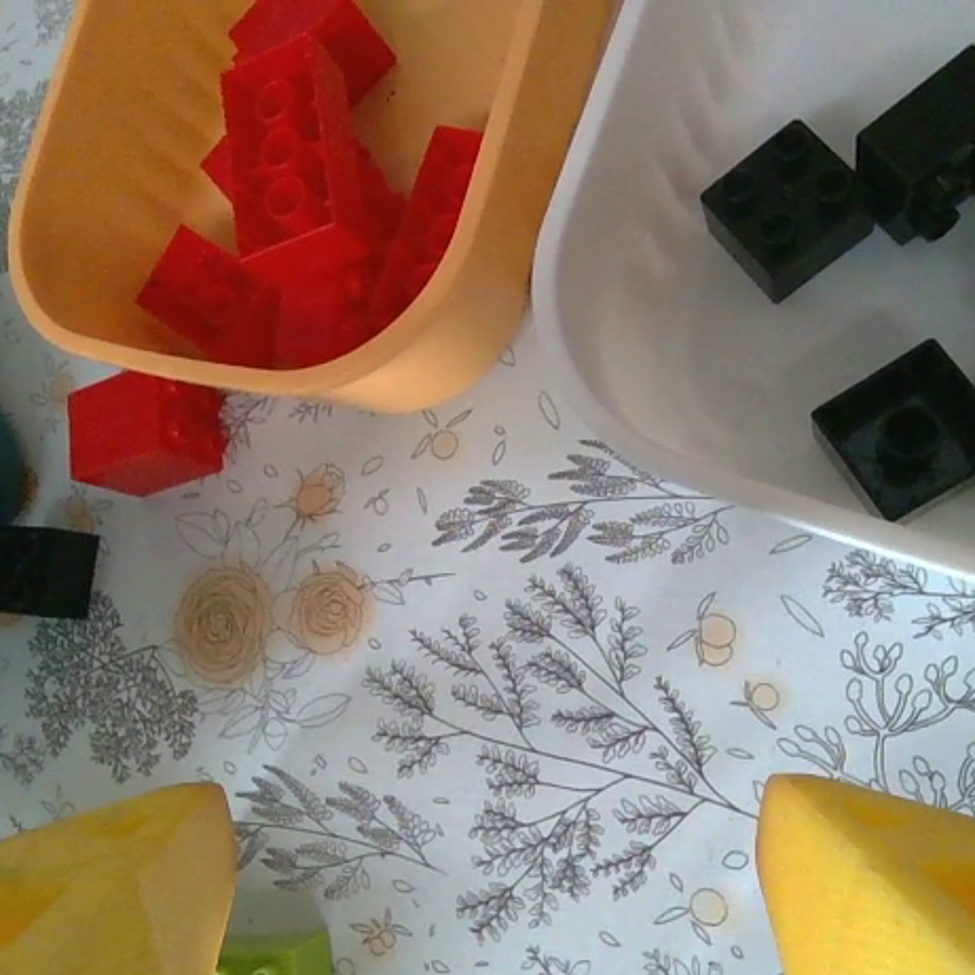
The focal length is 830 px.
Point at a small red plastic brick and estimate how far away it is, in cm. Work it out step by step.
Position in the image: (149, 434)
Endpoints: (70, 434), (223, 434)
Apparent span = 223 − 70 = 153 px
Actual span ≈ 5.0 cm
Distance from the camera = focal length × actual span / apparent span = 830 × 5.0 / 153 = 27.1 cm
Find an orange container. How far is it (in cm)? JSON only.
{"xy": [130, 125], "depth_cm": 27.8}
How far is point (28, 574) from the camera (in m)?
0.291
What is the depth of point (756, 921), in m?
0.203
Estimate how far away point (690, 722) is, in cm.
21.8
